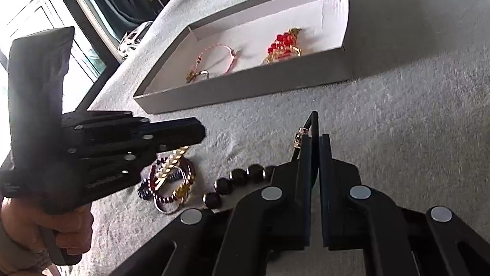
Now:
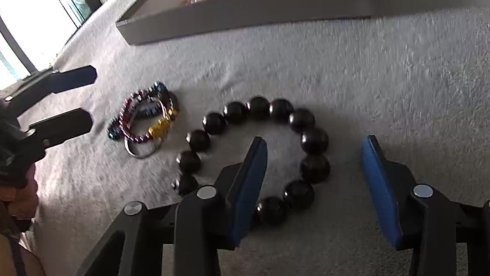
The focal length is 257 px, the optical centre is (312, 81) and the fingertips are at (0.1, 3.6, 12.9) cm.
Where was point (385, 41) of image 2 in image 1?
[358, 102]
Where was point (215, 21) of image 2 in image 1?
[218, 95]
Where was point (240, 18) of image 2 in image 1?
[239, 92]
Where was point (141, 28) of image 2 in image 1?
[156, 101]
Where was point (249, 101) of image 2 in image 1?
[248, 167]
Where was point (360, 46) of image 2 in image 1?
[337, 110]
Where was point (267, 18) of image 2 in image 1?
[260, 90]
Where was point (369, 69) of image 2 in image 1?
[343, 131]
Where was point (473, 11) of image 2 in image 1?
[441, 58]
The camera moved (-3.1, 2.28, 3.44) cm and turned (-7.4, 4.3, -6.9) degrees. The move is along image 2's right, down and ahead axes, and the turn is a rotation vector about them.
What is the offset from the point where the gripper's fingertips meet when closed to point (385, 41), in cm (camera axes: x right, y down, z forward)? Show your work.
Same point in image 1: (358, 102)
Lens distortion: small
Without the rotation = (358, 102) rotated by (7.4, -4.3, 6.9) degrees = (337, 73)
Parallax in x = 337 - 385 = -48 px
Pixels from centre = 337 - 312 = 25 px
Depth = (focal length * move right - pixels from centre * move ahead) / parallax = (257 * (-3.1) - 25 * 3.44) / (-48) = (-796.7 - 86) / (-48) = -882.7 / (-48) = 18.4 cm
Right of the camera: about 5.4 cm
Down from the camera: about -3.0 cm
From the fingertips = (right, down, depth) - fingertips = (5.4, -3.0, 18.4) - (0.1, 3.6, 12.9) = (5.3, -6.6, 5.5) cm
Between the fingers? no
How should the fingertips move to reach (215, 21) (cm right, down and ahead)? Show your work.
Same point in image 1: (218, 95)
Lens distortion: too large to triangulate
Estimated depth: about 21.6 cm
Right of the camera: about -8.8 cm
Down from the camera: about -5.5 cm
From the fingertips = (right, down, depth) - fingertips = (-8.8, -5.5, 21.6) - (0.1, 3.6, 12.9) = (-8.9, -9.1, 8.7) cm
Between the fingers? no
